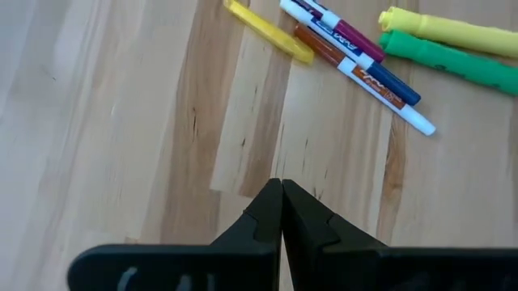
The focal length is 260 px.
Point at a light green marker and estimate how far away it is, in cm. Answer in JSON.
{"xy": [481, 69], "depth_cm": 20.0}
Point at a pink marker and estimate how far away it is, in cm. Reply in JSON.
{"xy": [362, 41], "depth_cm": 20.8}
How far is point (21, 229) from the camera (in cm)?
19.9
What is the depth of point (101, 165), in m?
0.205
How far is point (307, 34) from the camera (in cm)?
21.1
